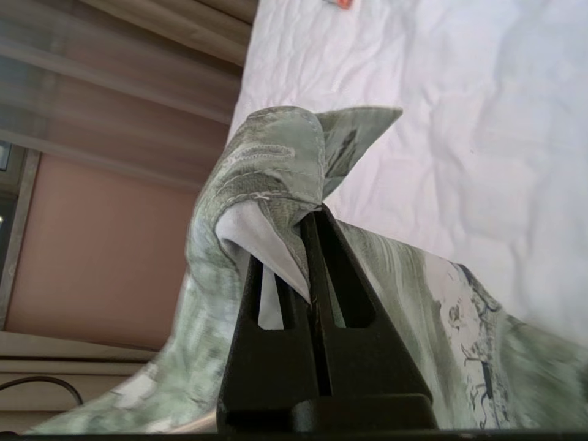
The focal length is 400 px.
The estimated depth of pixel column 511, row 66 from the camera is 34.8 cm.
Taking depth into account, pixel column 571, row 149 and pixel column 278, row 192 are 27.5 cm apart.
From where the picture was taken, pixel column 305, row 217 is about 11.0 cm away.
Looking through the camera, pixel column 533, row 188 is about 30.8 cm away.
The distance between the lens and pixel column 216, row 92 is 166.3 cm.
